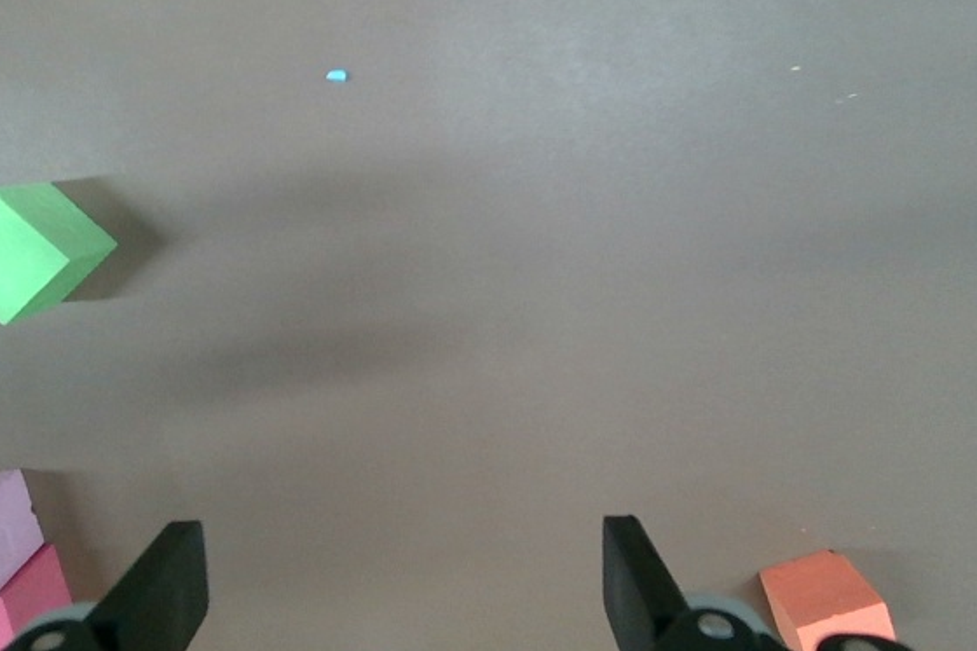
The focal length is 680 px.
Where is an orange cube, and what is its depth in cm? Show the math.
Pixel: (820, 599)
Edge pixels: (775, 622), (873, 589)
Span in the image = √((873 − 775)² + (622 − 589)²) = 103 px
True span ≈ 6.9 cm
Distance = focal length × true span / span in the image = 680 × 6.9 / 103 = 45.6 cm
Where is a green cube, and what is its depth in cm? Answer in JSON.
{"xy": [18, 252], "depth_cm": 38.7}
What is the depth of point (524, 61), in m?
0.422
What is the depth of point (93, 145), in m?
0.434
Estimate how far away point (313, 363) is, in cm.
46.6
